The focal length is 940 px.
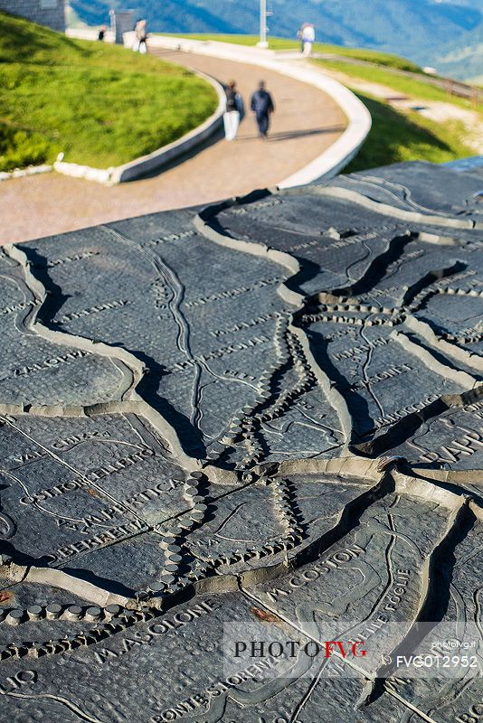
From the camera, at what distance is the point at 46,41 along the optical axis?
79.3 feet

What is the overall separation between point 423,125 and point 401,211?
15.4 metres

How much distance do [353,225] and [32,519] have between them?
5.20m

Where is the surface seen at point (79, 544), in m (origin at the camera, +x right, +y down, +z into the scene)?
(-0.82, 0.93, 4.73)

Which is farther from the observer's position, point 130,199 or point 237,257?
point 130,199

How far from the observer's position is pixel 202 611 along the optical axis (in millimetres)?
4332

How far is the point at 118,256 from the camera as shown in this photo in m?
8.13

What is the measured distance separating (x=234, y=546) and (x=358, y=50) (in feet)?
127

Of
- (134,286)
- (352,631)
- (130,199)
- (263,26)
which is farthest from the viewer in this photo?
(263,26)

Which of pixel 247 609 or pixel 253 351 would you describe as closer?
pixel 247 609

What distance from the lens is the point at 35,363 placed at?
6.45 metres

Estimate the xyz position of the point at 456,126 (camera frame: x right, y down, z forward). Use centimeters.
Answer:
(556, -607, 2420)

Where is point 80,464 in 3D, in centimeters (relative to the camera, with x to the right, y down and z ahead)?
(-93, 59, 538)

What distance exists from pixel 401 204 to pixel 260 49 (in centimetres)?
2526

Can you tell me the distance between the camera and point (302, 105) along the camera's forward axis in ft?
74.0

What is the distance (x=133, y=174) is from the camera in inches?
652

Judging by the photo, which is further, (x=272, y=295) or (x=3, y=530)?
(x=272, y=295)

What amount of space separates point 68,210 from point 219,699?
39.7 ft

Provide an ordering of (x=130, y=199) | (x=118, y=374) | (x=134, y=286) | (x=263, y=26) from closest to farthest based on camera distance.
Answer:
(x=118, y=374)
(x=134, y=286)
(x=130, y=199)
(x=263, y=26)

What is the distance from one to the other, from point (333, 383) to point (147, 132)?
13.3 m

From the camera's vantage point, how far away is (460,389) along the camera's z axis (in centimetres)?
634

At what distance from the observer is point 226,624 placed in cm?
424

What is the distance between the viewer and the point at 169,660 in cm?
404
